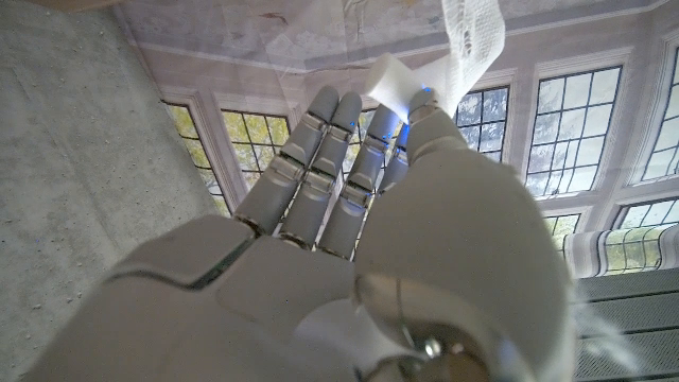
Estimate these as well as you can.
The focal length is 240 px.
[request] Could you estimate how far the surface at (150, 223) is from the camera? Write numbers in words.
[reply] sixty-two centimetres
[request] I'd like the distance from the camera to the surface at (258, 165). Write numbers in words.
[reply] sixty-three centimetres
[request] What is the distance between the camera and the surface at (490, 114)? Write numbers in words.
[reply] fifty-four centimetres
[request] distance camera the surface at (482, 131)
Write numbers in words.
[reply] fifty-five centimetres
[request] Find the distance between the surface at (80, 101) and the camera. Write numbers in words.
[reply] fifty centimetres
[request] Give me the depth of the surface at (555, 124). Write numbers in words.
[reply] fifty-four centimetres
